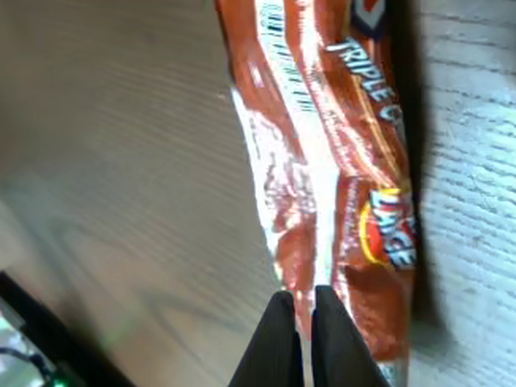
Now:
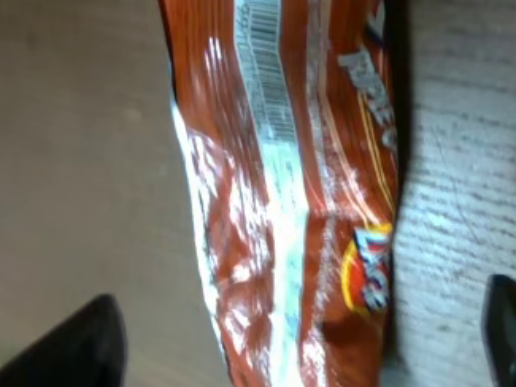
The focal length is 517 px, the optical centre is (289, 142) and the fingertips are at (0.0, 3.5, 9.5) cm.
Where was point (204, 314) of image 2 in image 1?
[269, 257]
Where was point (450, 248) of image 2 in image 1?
[466, 214]
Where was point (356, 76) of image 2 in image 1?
[349, 62]
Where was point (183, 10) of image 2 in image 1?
[231, 14]
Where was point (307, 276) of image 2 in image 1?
[336, 229]
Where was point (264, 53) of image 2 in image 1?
[278, 45]
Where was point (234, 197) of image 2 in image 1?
[283, 161]
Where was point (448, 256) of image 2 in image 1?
[466, 222]
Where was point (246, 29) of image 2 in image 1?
[265, 28]
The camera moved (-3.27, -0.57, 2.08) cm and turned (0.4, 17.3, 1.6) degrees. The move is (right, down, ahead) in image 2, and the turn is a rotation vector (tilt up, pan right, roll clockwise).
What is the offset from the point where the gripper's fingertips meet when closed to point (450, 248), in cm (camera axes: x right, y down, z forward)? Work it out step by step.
In image 1: (466, 214)
Lens distortion: small
Without the rotation = (466, 214) rotated by (-0.4, -17.3, -1.6) degrees = (305, 211)
Disparity in x = 305 − 450 = -145 px
Pixels from centre = 305 − 289 = 16 px
Depth = (focal length × move right − pixels from centre × move ahead) / disparity = (517 × (-3.27) − 16 × 2.08) / (-145) = (-1690.59 − 33.28) / (-145) = -1723.87 / (-145) = 11.9 cm
Right of the camera = (x − centre x) × depth / focal length = (450 − 289) × 11.9 / 517 = 3.7 cm
Down from the camera = (y − centre y) × depth / focal length = (248 − 142) × 11.9 / 517 = 2.4 cm
Offset = (right, down, depth) − fingertips = (3.7, 2.4, 11.9) − (0.0, 3.5, 9.5) = (3.7, -1.1, 2.4) cm
Between the fingers? no
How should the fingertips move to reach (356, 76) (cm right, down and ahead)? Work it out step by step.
In image 1: (349, 62)
Lens distortion: small
Without the rotation = (349, 62) rotated by (-0.4, -17.3, -1.6) degrees = (189, 65)
Disparity in x = 189 − 356 = -167 px
Pixels from centre = 189 − 289 = -100 px
Depth = (focal length × move right − pixels from centre × move ahead) / disparity = (517 × (-3.27) − (-100) × 2.08) / (-167) = (-1690.59 − (-208)) / (-167) = -1482.59 / (-167) = 8.9 cm
Right of the camera = (x − centre x) × depth / focal length = (356 − 289) × 8.9 / 517 = 1.2 cm
Down from the camera = (y − centre y) × depth / focal length = (76 − 142) × 8.9 / 517 = -1.1 cm
Offset = (right, down, depth) − fingertips = (1.2, -1.1, 8.9) − (0.0, 3.5, 9.5) = (1.2, -4.6, -0.6) cm
Between the fingers? no
